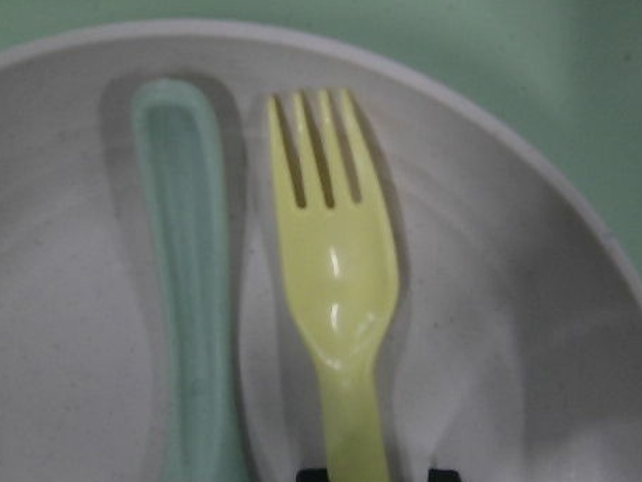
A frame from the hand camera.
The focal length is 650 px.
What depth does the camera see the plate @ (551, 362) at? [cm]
roughly 14 centimetres
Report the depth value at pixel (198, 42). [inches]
roughly 5 inches
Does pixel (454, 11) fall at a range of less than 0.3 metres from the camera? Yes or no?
yes
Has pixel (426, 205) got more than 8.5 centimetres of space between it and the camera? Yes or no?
yes
